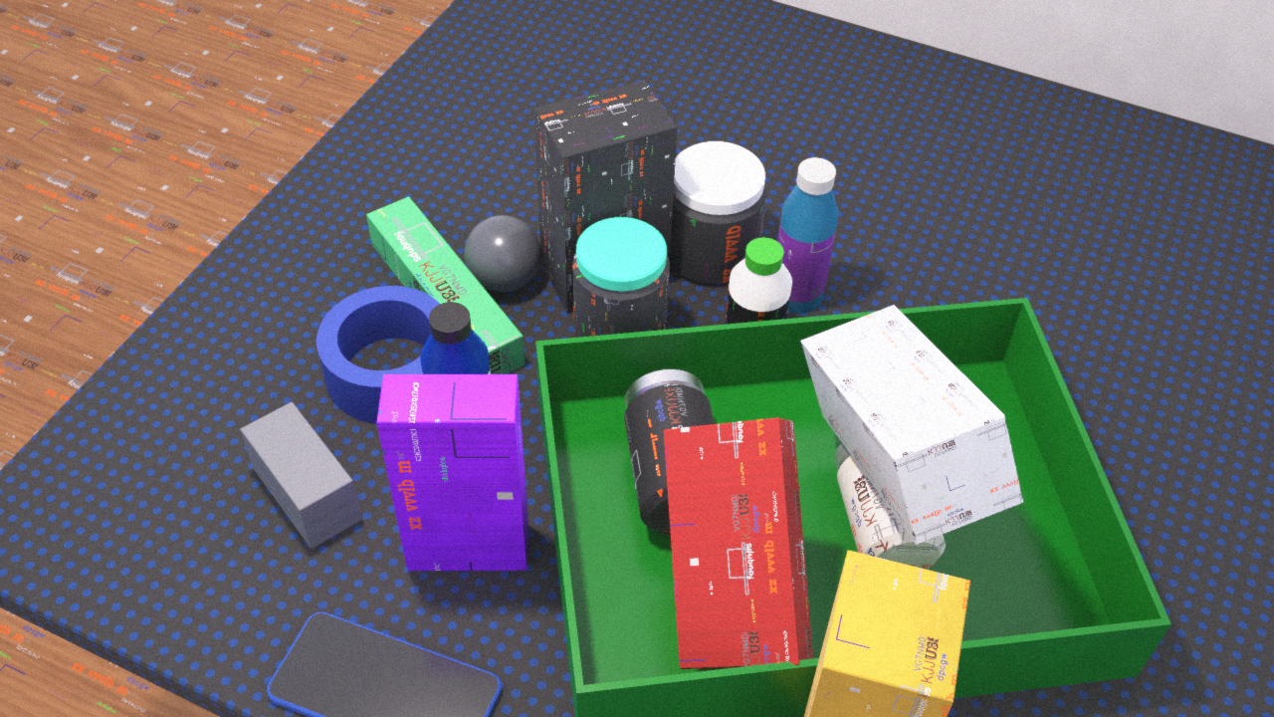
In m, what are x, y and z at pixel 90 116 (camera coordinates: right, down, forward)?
(-0.963, -0.427, 2.354)

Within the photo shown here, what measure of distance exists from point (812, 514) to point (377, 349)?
39.2cm

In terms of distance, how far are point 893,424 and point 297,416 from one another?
1.478 ft

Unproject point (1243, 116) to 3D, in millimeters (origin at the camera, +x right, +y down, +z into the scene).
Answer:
(601, -240, 1324)

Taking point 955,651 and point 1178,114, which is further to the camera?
point 1178,114

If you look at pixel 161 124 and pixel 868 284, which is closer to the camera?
pixel 868 284

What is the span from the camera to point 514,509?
0.93 metres

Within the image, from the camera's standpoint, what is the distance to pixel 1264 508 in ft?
3.44

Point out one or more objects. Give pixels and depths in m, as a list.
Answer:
- box (443, 278): 1.136 m

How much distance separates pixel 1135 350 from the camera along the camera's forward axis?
1.15 metres

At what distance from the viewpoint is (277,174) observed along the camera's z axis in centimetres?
226.5

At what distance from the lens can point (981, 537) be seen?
1021mm

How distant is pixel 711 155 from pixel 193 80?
1574 millimetres

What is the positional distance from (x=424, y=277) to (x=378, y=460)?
170 mm

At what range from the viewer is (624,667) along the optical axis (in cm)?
94.4

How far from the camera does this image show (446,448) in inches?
34.59

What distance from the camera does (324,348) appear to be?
1.07 meters

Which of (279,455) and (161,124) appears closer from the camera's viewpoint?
(279,455)
